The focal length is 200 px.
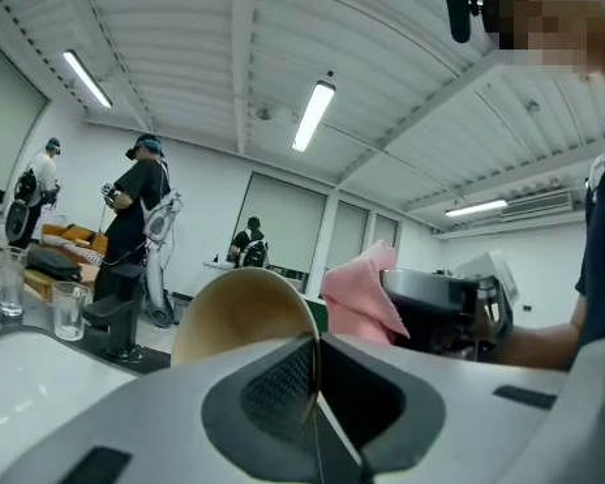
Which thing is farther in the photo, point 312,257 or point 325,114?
point 312,257

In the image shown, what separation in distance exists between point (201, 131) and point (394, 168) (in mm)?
3495

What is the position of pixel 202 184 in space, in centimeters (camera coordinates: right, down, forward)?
(-186.1, -106.2, 337.4)

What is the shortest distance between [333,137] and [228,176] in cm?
207.1

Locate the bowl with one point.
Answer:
[235, 308]

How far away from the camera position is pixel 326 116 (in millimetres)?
2276

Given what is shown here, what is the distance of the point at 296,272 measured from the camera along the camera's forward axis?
3.88 m

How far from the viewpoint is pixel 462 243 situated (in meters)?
3.94

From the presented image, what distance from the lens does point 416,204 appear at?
382.9 centimetres

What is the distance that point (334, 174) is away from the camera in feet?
12.28

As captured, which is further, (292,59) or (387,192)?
(387,192)

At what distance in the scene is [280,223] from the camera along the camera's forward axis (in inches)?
151.46

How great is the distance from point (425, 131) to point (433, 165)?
78.7 cm

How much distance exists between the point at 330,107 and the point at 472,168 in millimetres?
2294

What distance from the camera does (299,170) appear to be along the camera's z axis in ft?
11.93

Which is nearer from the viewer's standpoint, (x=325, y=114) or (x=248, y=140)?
(x=325, y=114)

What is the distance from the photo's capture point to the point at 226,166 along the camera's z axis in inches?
138.91

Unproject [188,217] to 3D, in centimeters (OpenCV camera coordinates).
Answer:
(-205.1, -43.9, 325.5)
